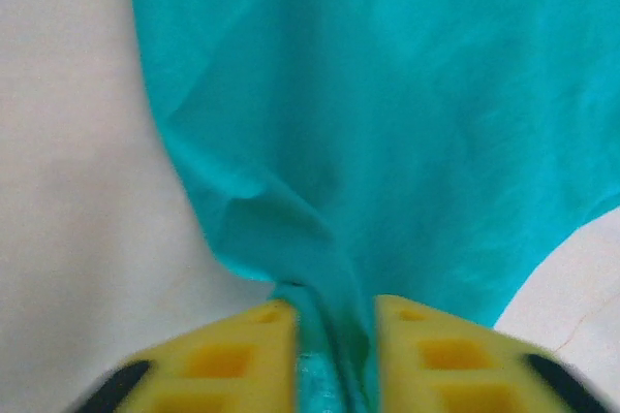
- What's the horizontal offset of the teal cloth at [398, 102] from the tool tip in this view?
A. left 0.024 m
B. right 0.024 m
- B. right 0.024 m
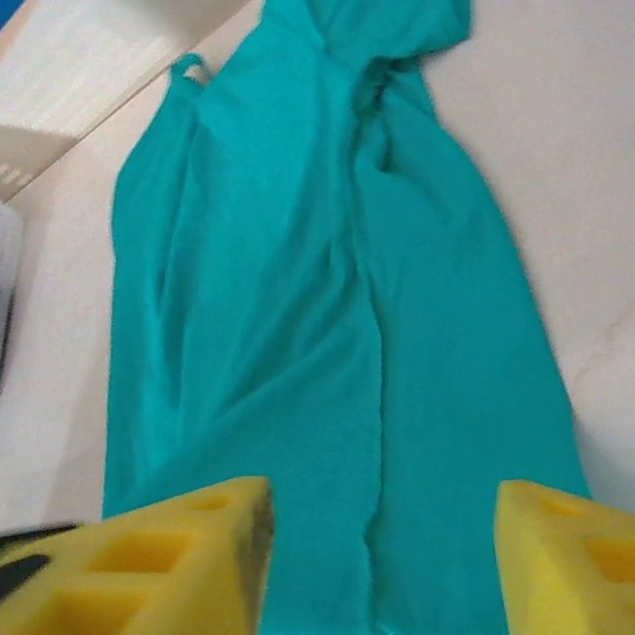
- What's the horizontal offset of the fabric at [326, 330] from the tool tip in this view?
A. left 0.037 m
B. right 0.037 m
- A. left 0.037 m
